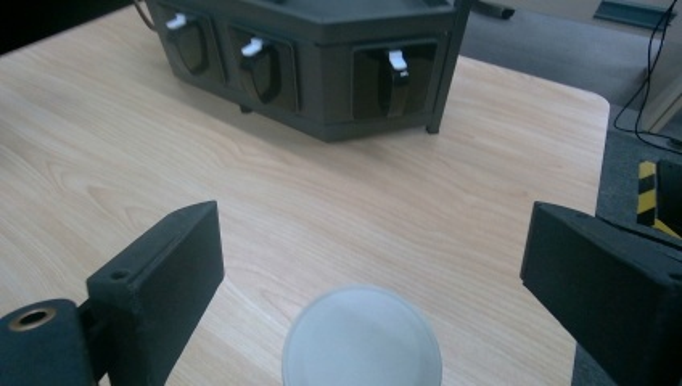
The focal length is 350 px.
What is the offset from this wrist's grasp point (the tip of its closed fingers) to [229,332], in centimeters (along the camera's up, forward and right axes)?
(-9.9, 15.4, -9.3)

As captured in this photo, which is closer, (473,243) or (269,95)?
(473,243)

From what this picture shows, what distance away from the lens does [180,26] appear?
0.391m

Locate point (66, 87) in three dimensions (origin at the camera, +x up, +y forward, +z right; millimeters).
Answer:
(147, 482, -380)

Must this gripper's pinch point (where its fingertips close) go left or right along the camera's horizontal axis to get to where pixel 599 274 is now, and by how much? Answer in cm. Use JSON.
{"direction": "right", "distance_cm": 4.5}

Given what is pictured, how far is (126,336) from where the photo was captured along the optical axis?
6.2cm

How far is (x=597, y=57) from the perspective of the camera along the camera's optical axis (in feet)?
6.074

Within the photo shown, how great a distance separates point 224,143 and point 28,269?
21.2 centimetres

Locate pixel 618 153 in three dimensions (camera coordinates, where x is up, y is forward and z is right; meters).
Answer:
(0.154, 1.338, 1.073)

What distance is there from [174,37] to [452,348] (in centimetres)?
43.2

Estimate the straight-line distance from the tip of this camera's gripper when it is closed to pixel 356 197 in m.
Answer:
0.247

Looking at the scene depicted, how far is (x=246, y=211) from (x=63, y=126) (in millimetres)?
280

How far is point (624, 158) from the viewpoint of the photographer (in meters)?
1.320

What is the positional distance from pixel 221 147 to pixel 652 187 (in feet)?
4.731

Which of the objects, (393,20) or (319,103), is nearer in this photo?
(393,20)

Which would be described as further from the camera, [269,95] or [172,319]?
[269,95]

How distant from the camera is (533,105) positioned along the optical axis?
47.2 cm

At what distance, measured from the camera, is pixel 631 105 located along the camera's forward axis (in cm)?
155.5

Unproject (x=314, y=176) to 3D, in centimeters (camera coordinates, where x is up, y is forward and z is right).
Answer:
(1.9, 37.8, -2.7)

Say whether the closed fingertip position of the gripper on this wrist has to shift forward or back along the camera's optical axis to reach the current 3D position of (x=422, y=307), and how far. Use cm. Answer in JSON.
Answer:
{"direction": "forward", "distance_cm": 16.9}

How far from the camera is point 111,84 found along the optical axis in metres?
0.489

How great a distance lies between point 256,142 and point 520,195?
0.975ft

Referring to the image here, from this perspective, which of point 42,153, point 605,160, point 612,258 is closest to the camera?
point 612,258

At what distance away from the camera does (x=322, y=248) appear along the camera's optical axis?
1.042 ft

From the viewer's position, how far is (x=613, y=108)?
5.042 feet

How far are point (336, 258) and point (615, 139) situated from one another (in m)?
1.577

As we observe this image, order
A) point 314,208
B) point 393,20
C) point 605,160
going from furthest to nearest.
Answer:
point 605,160 → point 314,208 → point 393,20
